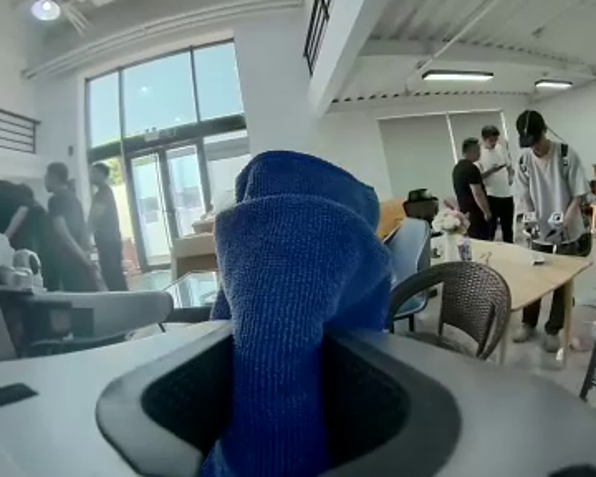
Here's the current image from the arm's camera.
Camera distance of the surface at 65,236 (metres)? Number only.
1.55
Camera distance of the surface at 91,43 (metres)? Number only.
2.94
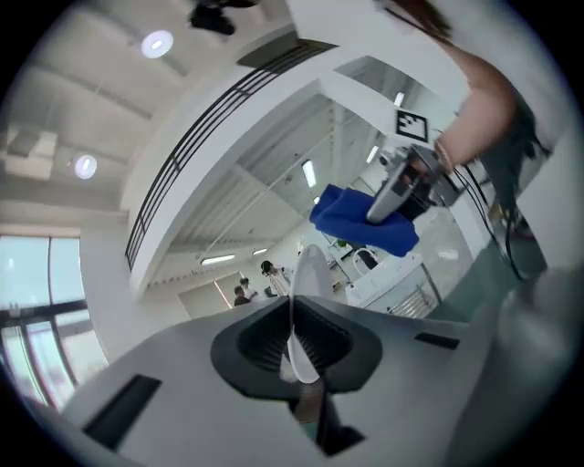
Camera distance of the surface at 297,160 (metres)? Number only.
2.61
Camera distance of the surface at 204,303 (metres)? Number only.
3.72
